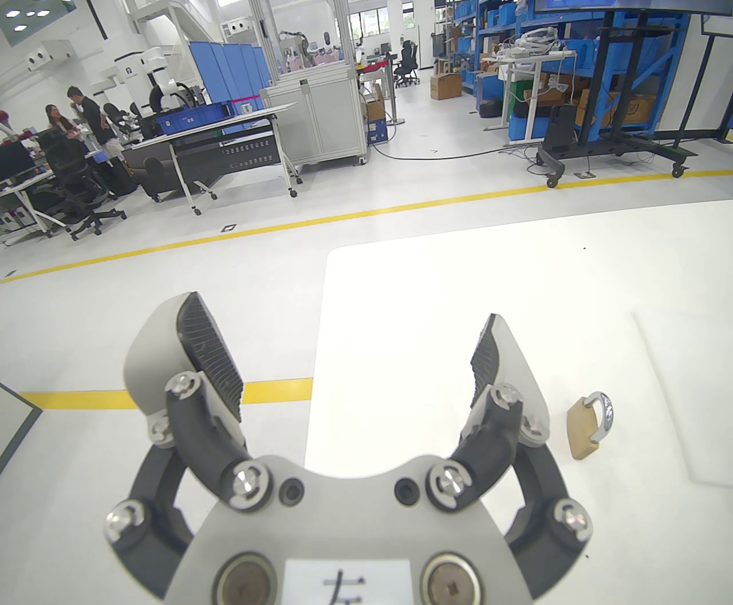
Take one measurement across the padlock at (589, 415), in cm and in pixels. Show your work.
True size ≈ 4.5 cm
Edge pixels: (588, 395), (592, 452)
Apparent size = √((592 - 588)² + (452 - 395)²) = 57 px
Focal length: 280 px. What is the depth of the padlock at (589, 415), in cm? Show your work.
Depth = focal length · true size / apparent size = 280 · 4.5 / 57 = 22.1 cm
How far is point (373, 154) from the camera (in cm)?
329.4
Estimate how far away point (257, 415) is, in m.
1.126
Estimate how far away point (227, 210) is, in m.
2.801
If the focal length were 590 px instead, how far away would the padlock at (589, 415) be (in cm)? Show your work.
Depth = focal length · true size / apparent size = 590 · 4.5 / 57 = 46.6 cm
